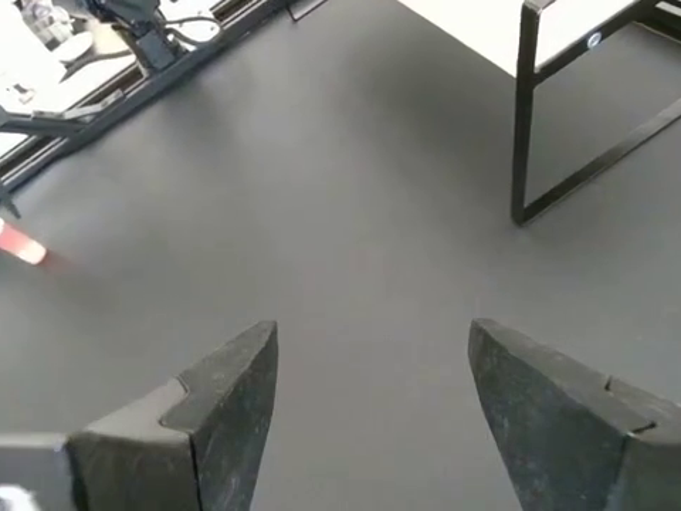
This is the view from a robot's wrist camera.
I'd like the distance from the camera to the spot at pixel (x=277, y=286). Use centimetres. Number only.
37.9
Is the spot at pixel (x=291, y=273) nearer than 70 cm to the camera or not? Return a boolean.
true
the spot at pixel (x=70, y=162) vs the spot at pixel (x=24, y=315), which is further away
spot at pixel (x=70, y=162)
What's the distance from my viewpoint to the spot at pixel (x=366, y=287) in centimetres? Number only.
35.2
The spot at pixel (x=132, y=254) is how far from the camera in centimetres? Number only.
44.9
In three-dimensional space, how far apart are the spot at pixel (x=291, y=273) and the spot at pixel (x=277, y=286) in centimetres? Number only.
1.6
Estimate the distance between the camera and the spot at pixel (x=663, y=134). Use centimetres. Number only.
33.6
